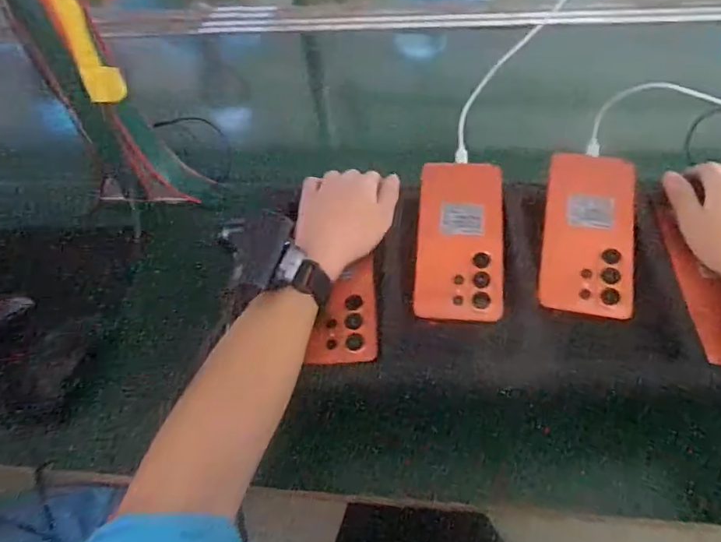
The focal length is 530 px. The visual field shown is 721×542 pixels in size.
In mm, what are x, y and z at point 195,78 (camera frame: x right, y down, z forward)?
(-491, -576, 1614)

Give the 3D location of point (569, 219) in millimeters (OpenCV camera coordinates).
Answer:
(194, -48, 489)

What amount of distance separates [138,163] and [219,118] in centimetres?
96.5

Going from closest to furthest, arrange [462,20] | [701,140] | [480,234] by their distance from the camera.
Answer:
1. [480,234]
2. [701,140]
3. [462,20]

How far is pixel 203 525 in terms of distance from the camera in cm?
34.1

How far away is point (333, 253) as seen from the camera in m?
0.46

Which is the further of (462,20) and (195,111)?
(195,111)

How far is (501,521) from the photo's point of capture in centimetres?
90.9

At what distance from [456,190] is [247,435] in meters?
0.30

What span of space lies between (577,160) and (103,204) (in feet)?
1.83

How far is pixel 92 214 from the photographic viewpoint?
672mm

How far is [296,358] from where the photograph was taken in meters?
0.40

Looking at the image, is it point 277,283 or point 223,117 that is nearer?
point 277,283

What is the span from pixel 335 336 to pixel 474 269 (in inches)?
5.41

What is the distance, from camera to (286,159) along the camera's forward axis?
166.4 centimetres

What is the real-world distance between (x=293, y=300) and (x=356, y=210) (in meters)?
0.12

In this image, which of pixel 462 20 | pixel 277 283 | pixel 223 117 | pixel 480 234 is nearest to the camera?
pixel 277 283

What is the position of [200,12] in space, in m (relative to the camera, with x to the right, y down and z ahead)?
(-0.375, -0.607, 1.268)

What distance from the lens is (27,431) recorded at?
0.68 metres

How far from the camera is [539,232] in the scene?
19.27 inches

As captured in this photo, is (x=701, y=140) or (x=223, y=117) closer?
(x=701, y=140)

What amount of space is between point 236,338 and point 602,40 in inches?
25.03

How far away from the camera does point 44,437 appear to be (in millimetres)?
696
